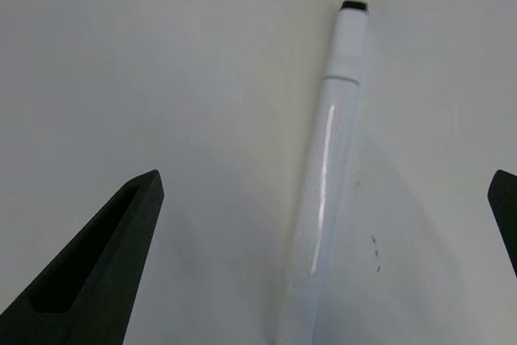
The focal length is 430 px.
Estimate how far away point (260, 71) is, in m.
0.211
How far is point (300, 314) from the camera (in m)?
0.182
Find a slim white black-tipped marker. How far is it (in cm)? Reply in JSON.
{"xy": [323, 193], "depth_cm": 19.6}
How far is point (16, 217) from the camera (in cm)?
19.0
